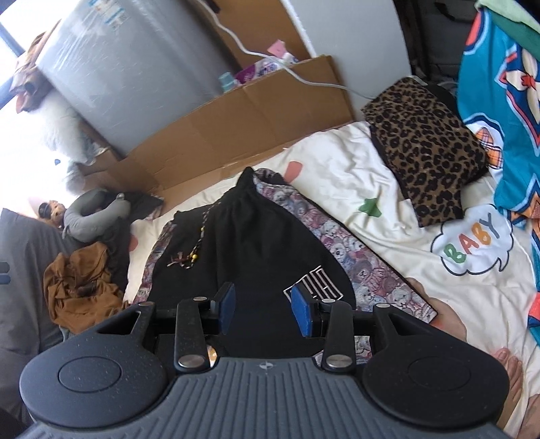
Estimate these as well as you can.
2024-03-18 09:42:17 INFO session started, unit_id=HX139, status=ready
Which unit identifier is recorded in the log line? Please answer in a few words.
The identifier is HX139.

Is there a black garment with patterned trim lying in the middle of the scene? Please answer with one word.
Yes

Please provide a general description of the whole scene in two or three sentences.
Several garments and fabrics, some with animal-print patterns, are spread over a white printed sheet. Brown cardboard and a grey surface are visible behind them, with colourful blue fabric at the right and brown cloth at the left. Dark gripper parts occupy the lower edge of the view.

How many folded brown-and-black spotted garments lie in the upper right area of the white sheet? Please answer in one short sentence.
There is one such garment.

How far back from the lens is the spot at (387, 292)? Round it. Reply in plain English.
Seen from the camera, the spot at (387, 292) lies at a depth of 36 centimeters.

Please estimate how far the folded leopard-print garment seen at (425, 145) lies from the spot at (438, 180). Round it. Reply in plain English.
The distance separating the folded leopard-print garment seen at (425, 145) and the spot at (438, 180) is roughly 7 centimeters.

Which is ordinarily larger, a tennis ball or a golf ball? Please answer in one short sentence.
A tennis ball is larger than a golf ball.

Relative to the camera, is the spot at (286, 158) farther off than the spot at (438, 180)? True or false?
True.

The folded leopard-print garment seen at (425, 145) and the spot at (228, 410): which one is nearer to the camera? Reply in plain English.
Between the folded leopard-print garment seen at (425, 145) and the spot at (228, 410), the one closer to the camera is the spot at (228, 410).

